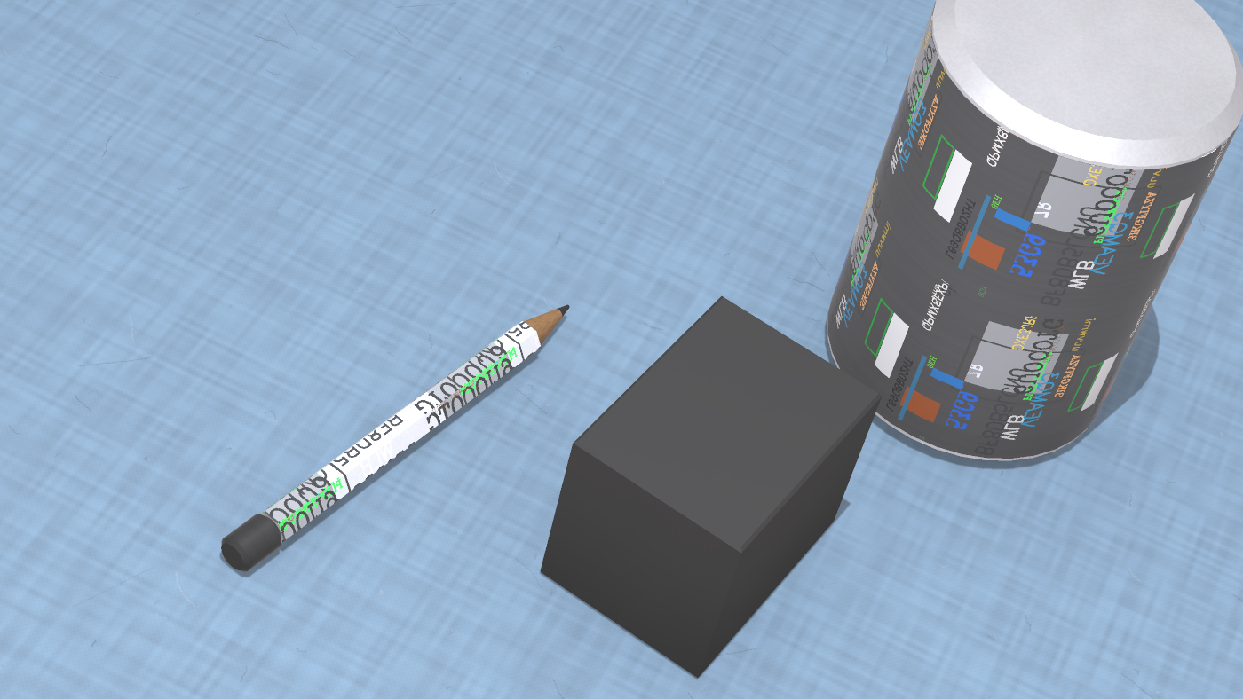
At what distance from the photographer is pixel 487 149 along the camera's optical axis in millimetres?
675

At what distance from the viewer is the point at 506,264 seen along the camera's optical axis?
0.65 meters

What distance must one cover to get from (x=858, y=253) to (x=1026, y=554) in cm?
8.4

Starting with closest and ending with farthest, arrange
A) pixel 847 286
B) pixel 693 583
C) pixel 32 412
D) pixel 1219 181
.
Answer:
pixel 693 583
pixel 32 412
pixel 847 286
pixel 1219 181

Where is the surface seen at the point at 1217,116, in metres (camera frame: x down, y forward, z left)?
(-0.052, 0.563, -0.133)

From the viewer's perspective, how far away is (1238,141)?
2.404ft

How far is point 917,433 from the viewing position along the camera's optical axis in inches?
24.56

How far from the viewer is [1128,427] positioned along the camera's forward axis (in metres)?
0.65

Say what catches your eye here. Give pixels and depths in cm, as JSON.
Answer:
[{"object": "box", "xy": [707, 483], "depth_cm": 54.6}, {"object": "can", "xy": [1029, 214], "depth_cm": 56.5}]

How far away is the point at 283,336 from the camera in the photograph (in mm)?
617

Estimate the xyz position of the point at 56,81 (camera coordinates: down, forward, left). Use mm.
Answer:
(-70, 663, 148)

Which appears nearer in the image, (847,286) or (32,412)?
(32,412)

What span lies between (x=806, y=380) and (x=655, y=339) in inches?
2.98

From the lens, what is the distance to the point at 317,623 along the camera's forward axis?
56.2 centimetres

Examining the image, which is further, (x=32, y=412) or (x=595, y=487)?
(x=32, y=412)

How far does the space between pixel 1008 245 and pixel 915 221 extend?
2.5cm

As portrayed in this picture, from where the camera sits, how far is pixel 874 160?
2.294 feet

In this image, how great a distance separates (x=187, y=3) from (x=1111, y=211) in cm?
27.0
